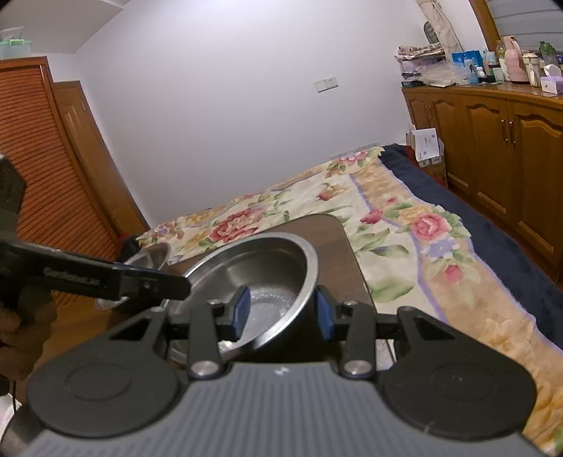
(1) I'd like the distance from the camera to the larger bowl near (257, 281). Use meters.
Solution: I'd estimate 0.195 m.
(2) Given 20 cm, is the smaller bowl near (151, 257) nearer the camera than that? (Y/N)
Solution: N
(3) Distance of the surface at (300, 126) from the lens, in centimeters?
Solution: The surface at (300, 126) sits about 176.9 cm away.
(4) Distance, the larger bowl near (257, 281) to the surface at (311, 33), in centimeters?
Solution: It comes to 190.3 cm.
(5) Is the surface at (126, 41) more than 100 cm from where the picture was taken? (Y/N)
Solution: Y
